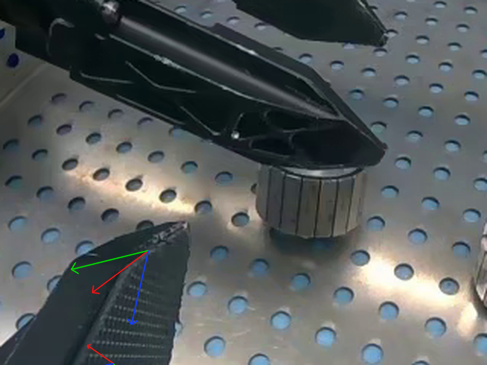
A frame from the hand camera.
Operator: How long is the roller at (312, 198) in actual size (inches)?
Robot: Around 1.4 inches.
